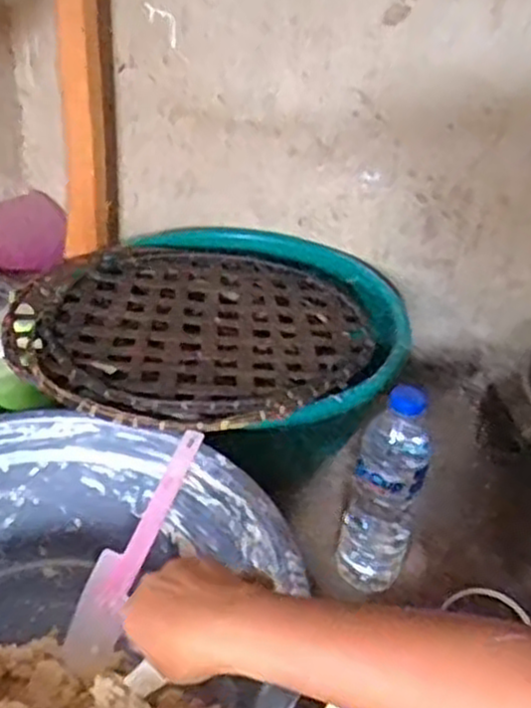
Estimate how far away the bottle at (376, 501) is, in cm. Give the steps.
Opposite edges: (412, 385), (359, 592)
True size ≈ 20.9 cm
Size in the image = sqrt((412 - 359)^2 + (592 - 385)^2) = 214 px
Focal length ≈ 790 px
Depth = focal length * true size / size in the image = 790 * 20.9 / 214 = 77.2 cm
